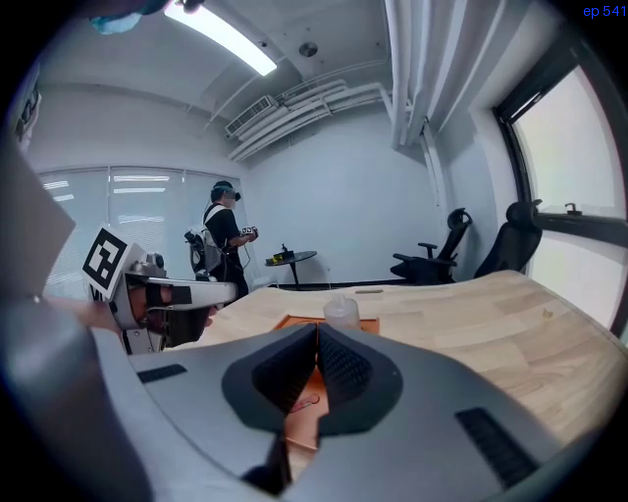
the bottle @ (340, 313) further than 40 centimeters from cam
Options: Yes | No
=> No
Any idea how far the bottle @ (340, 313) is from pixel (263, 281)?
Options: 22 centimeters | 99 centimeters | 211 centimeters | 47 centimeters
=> 211 centimeters
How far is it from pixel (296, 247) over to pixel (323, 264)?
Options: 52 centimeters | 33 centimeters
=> 52 centimeters
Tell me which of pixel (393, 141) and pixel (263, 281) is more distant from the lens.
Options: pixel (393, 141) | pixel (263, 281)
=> pixel (263, 281)
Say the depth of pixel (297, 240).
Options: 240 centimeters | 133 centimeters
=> 240 centimeters
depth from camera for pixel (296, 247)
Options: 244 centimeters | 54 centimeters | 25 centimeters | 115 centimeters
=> 244 centimeters
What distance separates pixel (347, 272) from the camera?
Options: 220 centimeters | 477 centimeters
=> 220 centimeters
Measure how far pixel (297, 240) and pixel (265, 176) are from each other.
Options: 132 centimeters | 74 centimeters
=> 132 centimeters
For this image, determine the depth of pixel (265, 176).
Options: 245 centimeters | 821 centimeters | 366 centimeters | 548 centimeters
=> 245 centimeters
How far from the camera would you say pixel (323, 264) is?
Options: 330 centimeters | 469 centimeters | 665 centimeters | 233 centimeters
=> 233 centimeters
